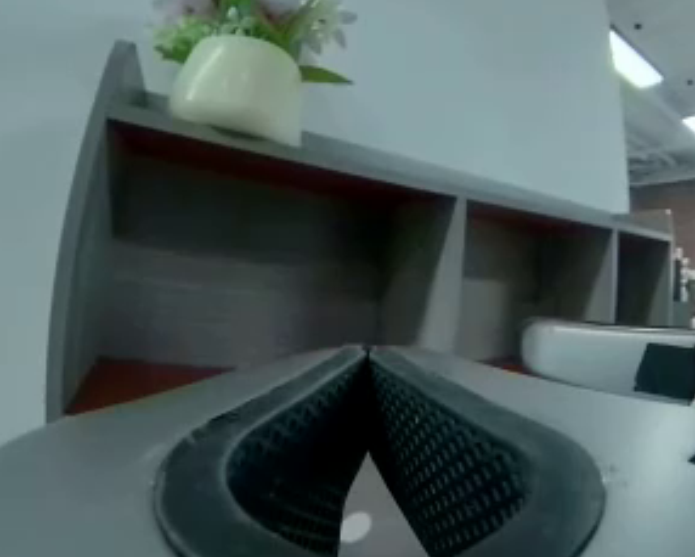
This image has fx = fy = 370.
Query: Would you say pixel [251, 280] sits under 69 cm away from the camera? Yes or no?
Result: yes
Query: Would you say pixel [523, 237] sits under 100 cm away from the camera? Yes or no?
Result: yes
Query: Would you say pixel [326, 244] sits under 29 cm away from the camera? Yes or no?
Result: no
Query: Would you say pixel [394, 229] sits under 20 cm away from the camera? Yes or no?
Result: no
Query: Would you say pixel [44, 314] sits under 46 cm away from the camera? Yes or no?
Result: yes
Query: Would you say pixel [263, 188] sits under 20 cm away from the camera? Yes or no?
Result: no
